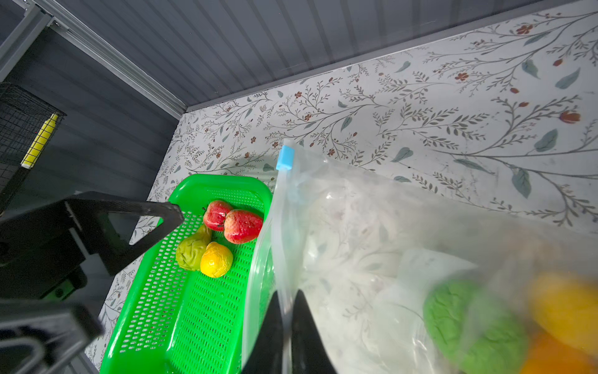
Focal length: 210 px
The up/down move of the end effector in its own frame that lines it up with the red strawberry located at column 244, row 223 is 14.3 cm down.
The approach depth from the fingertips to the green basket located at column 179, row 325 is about 19.1 cm.
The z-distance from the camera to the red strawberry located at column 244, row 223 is 37.5 cm.
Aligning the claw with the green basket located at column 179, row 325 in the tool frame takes 21.0 cm left and 33.3 cm down.
